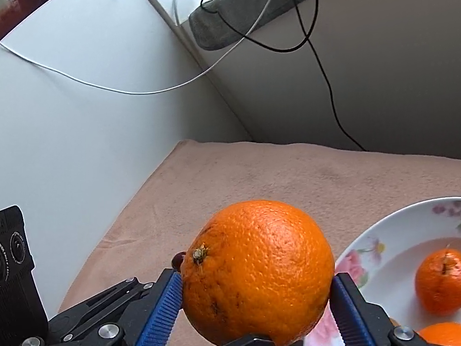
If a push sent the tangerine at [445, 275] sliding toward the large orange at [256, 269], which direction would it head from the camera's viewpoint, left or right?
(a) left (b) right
a
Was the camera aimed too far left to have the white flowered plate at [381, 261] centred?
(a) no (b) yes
b
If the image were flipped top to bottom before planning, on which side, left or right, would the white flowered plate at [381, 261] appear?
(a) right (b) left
a
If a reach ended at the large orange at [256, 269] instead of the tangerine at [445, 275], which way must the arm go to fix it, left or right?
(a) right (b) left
a
